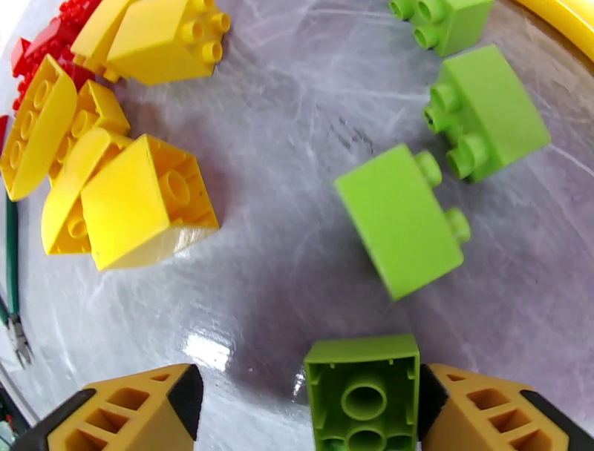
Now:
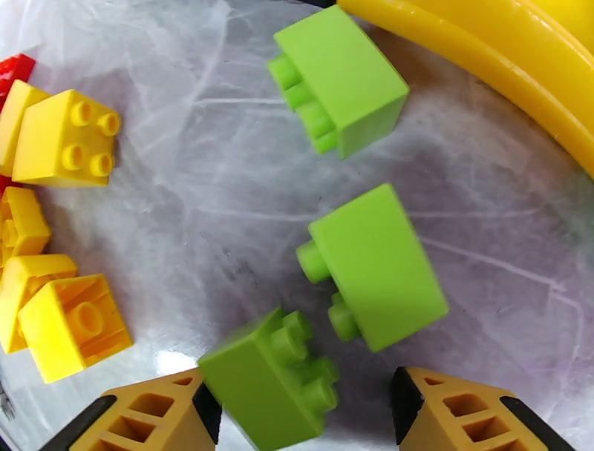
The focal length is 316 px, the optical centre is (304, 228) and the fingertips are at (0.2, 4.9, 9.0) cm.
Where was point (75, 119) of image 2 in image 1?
[196, 2]
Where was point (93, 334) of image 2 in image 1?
[181, 202]
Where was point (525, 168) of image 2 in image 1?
[574, 88]
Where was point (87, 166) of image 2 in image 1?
[200, 47]
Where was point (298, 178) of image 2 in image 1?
[406, 67]
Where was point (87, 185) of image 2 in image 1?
[188, 74]
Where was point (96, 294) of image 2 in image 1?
[184, 173]
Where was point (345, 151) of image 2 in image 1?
[445, 49]
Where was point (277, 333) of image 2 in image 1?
[421, 154]
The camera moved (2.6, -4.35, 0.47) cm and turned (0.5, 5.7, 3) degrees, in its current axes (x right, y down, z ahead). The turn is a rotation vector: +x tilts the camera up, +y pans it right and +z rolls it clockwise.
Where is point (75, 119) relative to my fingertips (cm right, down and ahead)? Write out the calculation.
Same point in image 1: (196, 2)
Lens distortion: too large to triangulate
Depth ≈ 8.0 cm
Right of the camera ≈ -7.9 cm
Down from the camera ≈ -3.8 cm
Offset = (right, down, depth) − fingertips = (-7.9, -3.8, 8.0) − (0.2, 4.9, 9.0) = (-8.1, -8.7, -1.0) cm
Between the fingers? no
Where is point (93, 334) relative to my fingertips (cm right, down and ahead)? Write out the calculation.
Same point in image 1: (181, 202)
Lens distortion: too large to triangulate
Depth ≈ 8.7 cm
Right of the camera ≈ -7.5 cm
Down from the camera ≈ 3.8 cm
Offset = (right, down, depth) − fingertips = (-7.5, 3.8, 8.7) − (0.2, 4.9, 9.0) = (-7.7, -1.1, -0.3) cm
Between the fingers? no
